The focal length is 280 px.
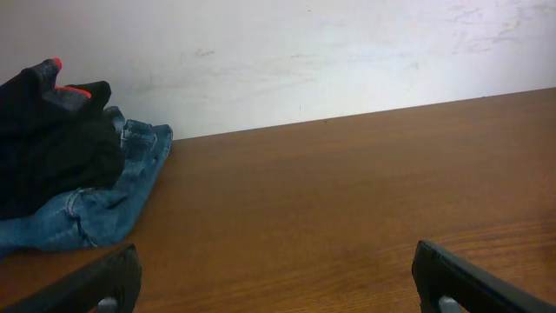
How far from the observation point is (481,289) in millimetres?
64

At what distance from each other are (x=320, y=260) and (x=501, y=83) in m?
0.68

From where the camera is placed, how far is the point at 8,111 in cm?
32.4

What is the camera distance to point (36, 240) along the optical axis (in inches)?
12.76

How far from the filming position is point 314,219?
37.0 cm

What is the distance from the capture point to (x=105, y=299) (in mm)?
78

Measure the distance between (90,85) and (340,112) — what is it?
0.48 meters

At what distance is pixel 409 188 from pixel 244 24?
41.2cm

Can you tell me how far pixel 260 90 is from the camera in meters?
0.60

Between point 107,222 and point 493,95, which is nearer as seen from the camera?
point 107,222

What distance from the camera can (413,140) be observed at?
53.3 centimetres

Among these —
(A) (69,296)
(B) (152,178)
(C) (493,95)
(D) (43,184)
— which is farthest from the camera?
(C) (493,95)

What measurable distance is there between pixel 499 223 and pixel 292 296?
263mm

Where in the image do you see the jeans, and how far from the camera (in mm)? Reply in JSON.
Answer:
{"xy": [95, 213], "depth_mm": 341}

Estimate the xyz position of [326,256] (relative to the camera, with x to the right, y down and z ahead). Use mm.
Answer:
(52, 110, 316)

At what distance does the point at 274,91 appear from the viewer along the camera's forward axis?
0.61 meters

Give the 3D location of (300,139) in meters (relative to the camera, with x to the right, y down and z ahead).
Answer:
(0.042, -0.039, 0.576)

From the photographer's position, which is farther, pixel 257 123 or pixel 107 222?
pixel 257 123
